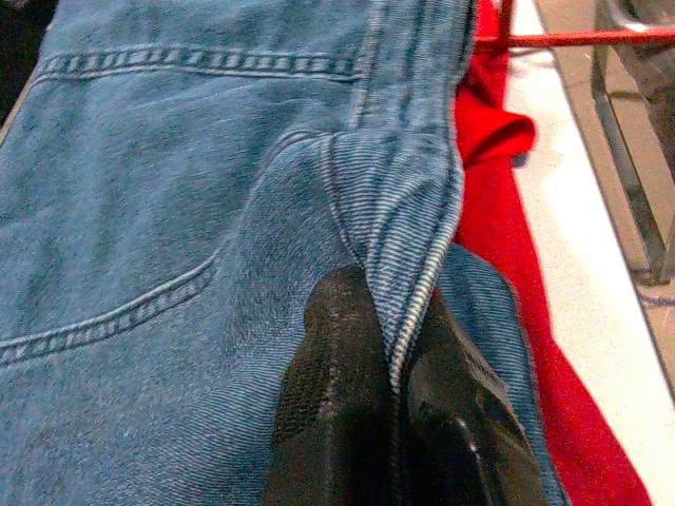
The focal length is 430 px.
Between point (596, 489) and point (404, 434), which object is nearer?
point (404, 434)

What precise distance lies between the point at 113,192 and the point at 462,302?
137mm

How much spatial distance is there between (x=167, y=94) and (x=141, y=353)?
10.1 cm

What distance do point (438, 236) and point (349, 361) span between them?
3.2 centimetres

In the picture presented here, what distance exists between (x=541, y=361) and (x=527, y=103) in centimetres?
11.6

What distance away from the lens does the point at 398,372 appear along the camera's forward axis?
0.218 feet

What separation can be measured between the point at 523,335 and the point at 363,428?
8.0 centimetres

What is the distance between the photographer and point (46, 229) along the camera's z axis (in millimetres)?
173

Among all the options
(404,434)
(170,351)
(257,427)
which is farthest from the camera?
(170,351)

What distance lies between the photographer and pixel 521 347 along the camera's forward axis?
118 millimetres

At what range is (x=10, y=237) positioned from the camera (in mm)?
176

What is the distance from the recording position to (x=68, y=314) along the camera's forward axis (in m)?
0.157

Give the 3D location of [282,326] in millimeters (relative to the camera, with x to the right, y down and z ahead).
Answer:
(-14, 18, 109)

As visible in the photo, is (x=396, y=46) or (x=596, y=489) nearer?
(x=596, y=489)

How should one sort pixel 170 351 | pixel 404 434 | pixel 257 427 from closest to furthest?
1. pixel 404 434
2. pixel 257 427
3. pixel 170 351

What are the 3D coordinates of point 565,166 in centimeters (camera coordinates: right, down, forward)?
(9.0, -3.6, 16.9)

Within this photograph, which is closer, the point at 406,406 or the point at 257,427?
the point at 406,406

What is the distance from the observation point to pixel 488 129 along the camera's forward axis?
0.551ft

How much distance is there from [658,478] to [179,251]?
0.159m

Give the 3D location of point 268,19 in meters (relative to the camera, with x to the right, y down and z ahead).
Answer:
(-0.027, -0.092, 0.165)

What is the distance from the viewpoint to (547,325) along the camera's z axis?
0.137 metres

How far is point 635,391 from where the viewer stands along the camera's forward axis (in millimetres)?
130

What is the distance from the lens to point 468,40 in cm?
15.1
